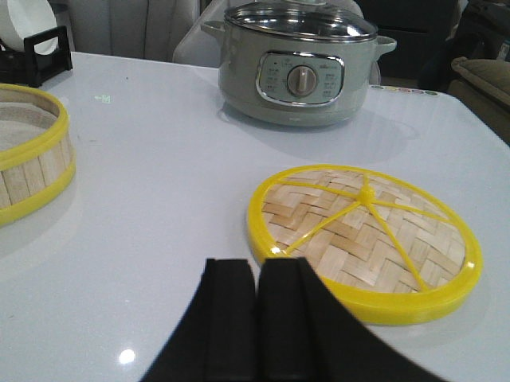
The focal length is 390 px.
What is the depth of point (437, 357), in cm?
28.6
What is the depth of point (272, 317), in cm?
8.9
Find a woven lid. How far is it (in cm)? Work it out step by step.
Pixel: (395, 255)
Edges: (265, 181), (465, 297)
Apparent size = sqrt((465 - 265)^2 + (297 - 181)^2) = 231 px
Physical size ≈ 21.4 cm
Distance = focal length * physical size / apparent size = 390 * 21.4 / 231 = 36.1 cm
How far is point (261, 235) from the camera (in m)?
0.353
